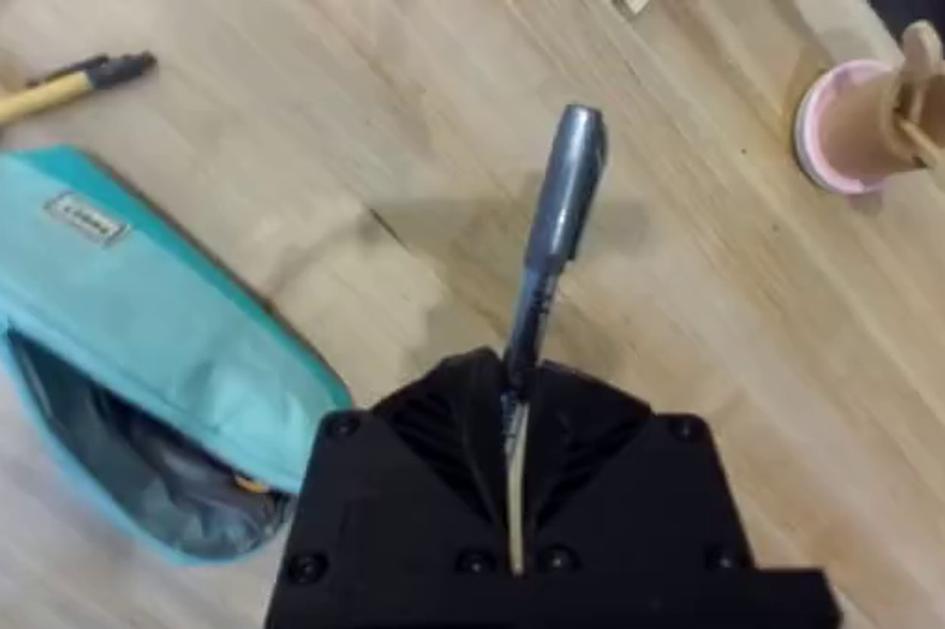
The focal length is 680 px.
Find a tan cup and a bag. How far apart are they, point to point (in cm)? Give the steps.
Tan cup: pixel (867, 150), depth ≈ 38.7 cm
Bag: pixel (178, 394), depth ≈ 31.0 cm
Difference in the image plane ≈ 37.7 cm
Depth difference = 38.7 - 31.0 = 7.7 cm
Straight-line distance = √(difference in the image plane² + depth difference²) = √(37.7² + 7.7²) = 38.5 cm
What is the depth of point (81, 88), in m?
0.352
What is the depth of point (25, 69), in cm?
35.3
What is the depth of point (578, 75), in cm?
40.5
